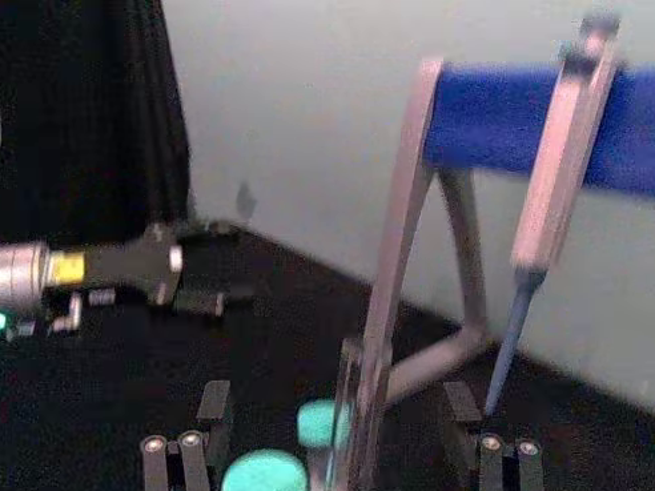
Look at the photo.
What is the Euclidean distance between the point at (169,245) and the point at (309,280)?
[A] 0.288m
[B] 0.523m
A
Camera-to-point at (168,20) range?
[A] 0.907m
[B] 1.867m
A
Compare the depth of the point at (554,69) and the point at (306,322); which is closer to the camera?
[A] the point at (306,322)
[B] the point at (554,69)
B
